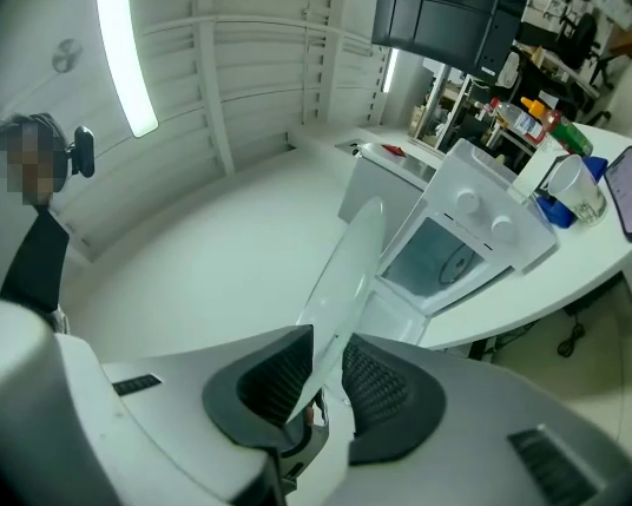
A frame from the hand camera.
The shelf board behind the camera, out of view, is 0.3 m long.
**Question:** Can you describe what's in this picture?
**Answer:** A gripper holds a pale round plate on edge near a small white microwave, with bottles, a cup and a phone on the white table to the right.

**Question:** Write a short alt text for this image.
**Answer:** A gripper holding a plate in front of a small white microwave on a table.

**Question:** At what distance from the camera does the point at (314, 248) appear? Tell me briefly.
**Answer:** Estimated at 1.32 m.

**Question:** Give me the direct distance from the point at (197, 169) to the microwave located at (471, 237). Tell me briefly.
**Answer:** My estimate is 2.22 m.

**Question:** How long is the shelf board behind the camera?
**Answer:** 0.3 m

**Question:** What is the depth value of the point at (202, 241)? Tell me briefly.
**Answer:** Roughly 1.33 m from the viewpoint.

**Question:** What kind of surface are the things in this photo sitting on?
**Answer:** A white tabletop

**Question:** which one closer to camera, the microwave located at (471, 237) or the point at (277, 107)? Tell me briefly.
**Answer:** I'd say the microwave located at (471, 237).

